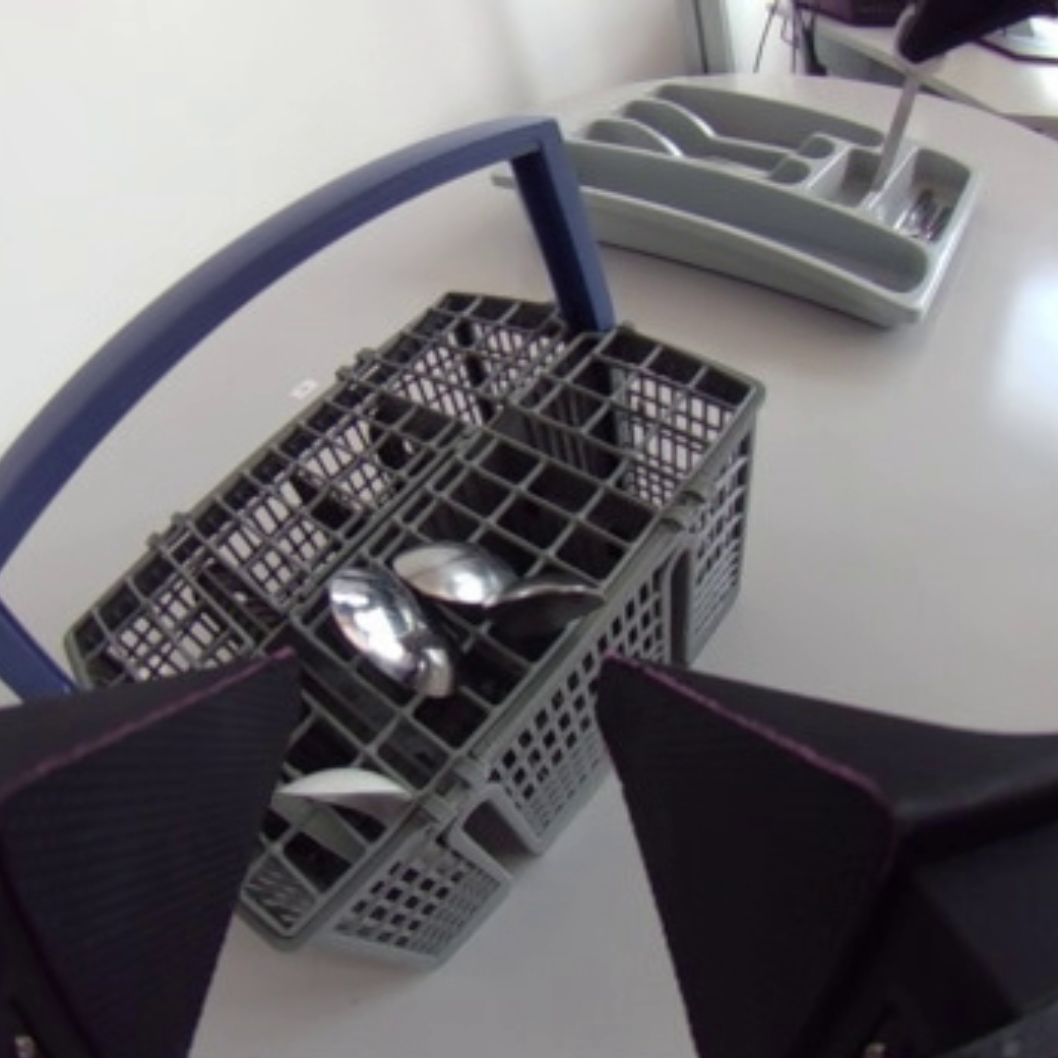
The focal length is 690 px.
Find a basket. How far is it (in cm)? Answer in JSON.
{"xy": [522, 431], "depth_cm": 23.1}
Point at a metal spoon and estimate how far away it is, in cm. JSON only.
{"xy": [388, 629], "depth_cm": 15.3}
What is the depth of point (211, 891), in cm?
7.3
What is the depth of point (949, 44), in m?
0.179
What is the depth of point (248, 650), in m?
0.192
